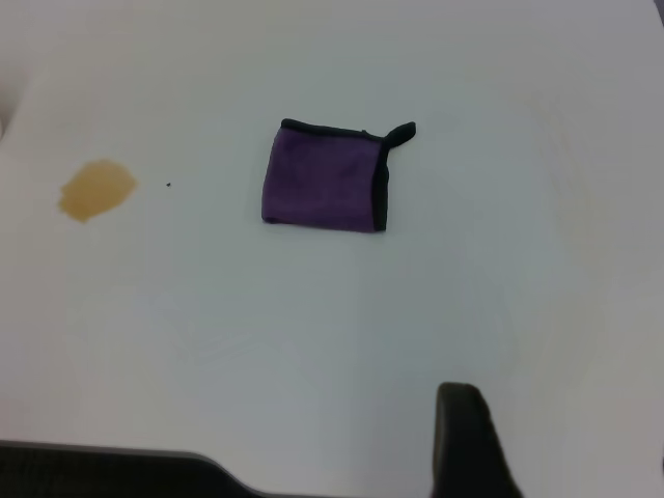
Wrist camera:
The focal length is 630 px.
Prompt: Estimate the camera's range to pixel (70, 80).
A: 1875 mm
B: 668 mm
C: 1119 mm
Response: B

Prompt: Check if pixel (415, 49) is closer to camera than the purple rag at (323, 189).
A: No
B: Yes
Response: A

Prompt: Could you estimate how far pixel (416, 135) is from the camera?
A: 631 mm
B: 93 mm
C: 176 mm
D: 333 mm
Response: A

Prompt: i need the depth for pixel (586, 304)
A: 131 mm
B: 532 mm
C: 264 mm
Response: B

